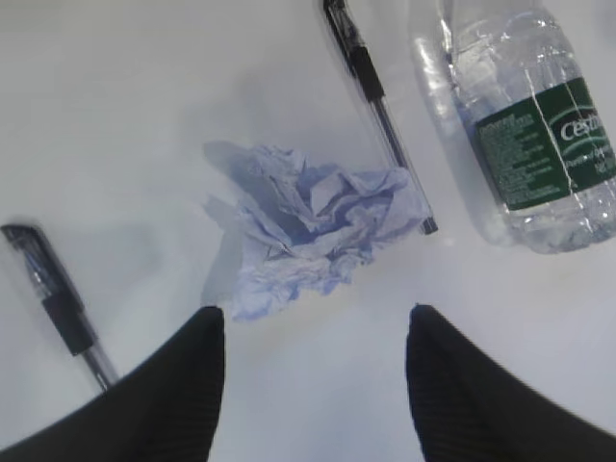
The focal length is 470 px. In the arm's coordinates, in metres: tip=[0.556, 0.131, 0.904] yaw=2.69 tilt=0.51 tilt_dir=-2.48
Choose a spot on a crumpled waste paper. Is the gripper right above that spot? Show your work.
Crumpled waste paper: pixel (312, 226)
Where the gripper would land: (258, 299)
Offset right in the image ~ 0.025 m
Offset up in the image ~ 0.035 m
Image right, in the arm's axes = (cos(yaw), sin(yaw)) = (cos(2.69), sin(2.69)) = (-0.900, 0.436)
Image up, in the arm's axes = (-sin(yaw), cos(yaw)) = (-0.436, -0.900)
Move = offset right * image right + offset up * image up = 0.025 * (-0.900, 0.436) + 0.035 * (-0.436, -0.900) = (-0.038, -0.021) m
New position = tip + move = (0.556, 0.131) + (-0.038, -0.021) = (0.518, 0.110) m
Distance to move = sqrt((-0.038)**2 + (-0.021)**2) = 0.043 m
Lined up (within 0.02 m)? 0.043 >= 0.02, so no
